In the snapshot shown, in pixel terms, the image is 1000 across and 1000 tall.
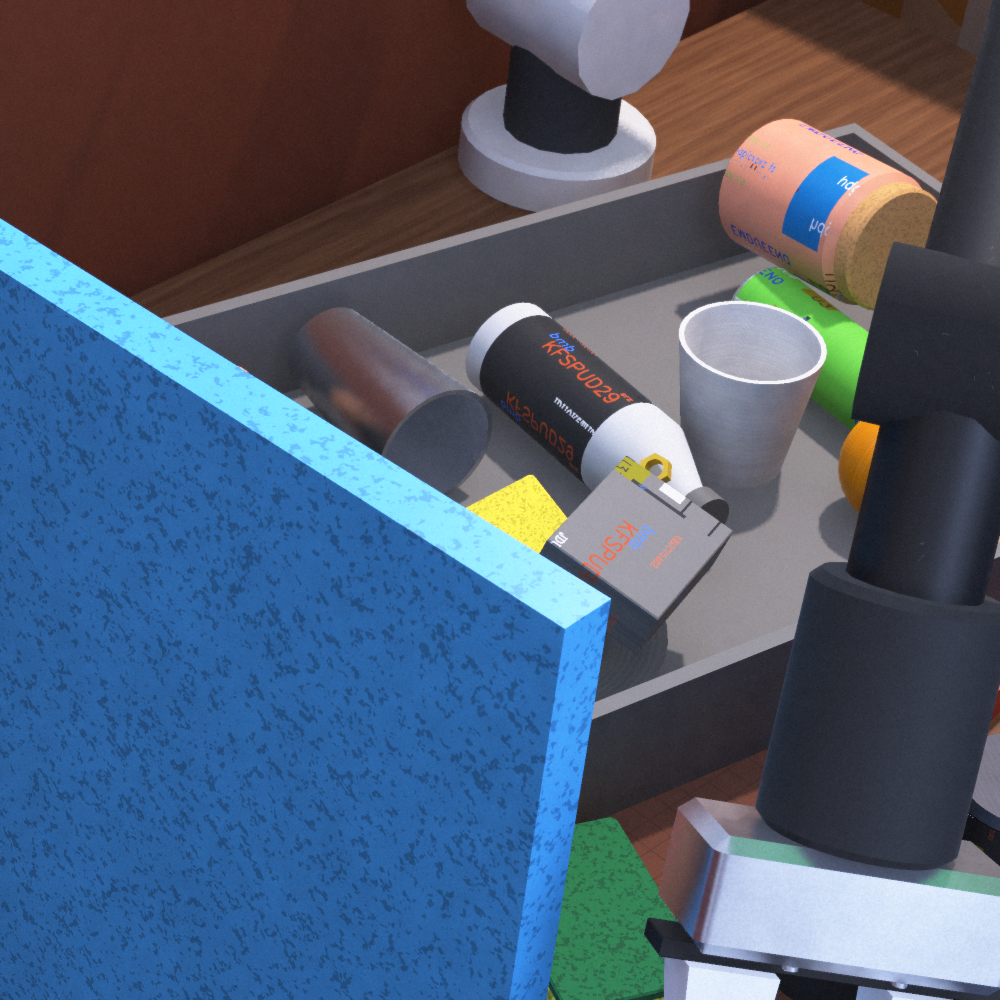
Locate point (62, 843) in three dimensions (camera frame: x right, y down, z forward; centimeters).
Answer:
(-15.6, 12.3, 102.1)

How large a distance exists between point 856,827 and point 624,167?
1.15m

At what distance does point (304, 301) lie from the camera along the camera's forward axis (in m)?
1.68

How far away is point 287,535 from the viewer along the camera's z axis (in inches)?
33.76

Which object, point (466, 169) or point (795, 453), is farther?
point (466, 169)

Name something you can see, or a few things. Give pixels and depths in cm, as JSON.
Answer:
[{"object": "cup", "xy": [741, 412], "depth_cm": 164.2}, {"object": "bottle", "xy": [577, 403], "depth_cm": 164.3}]

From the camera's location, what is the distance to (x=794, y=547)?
64.76 inches

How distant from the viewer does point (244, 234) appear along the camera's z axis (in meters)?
1.89

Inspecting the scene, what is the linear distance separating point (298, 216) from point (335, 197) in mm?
35

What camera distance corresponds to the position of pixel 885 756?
0.81 metres

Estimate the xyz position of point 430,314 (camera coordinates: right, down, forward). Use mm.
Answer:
(-43, -114, 1754)

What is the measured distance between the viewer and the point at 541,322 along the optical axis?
5.561 ft

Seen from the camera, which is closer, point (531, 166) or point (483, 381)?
point (483, 381)

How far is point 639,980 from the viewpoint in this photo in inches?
51.84

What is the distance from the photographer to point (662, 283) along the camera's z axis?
6.101ft

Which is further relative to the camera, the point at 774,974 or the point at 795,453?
the point at 795,453

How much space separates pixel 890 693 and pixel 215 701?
0.23 meters

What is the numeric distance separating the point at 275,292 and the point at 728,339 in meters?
0.27
